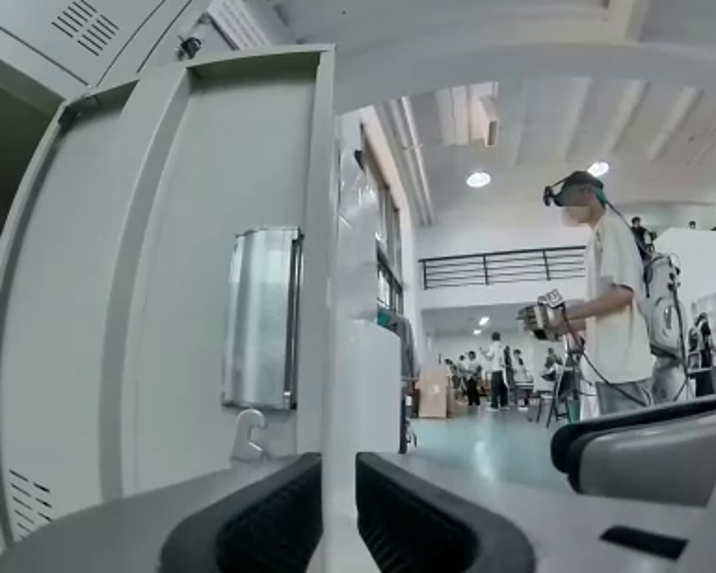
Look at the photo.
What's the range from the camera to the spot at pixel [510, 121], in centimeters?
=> 470.9 cm
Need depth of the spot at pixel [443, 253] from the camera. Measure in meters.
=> 6.433 m
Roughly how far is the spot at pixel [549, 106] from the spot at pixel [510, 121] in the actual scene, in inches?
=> 30.8 in
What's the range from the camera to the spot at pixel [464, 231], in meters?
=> 6.512 m
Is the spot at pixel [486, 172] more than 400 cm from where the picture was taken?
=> Yep
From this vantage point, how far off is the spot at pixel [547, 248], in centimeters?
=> 599.1 cm
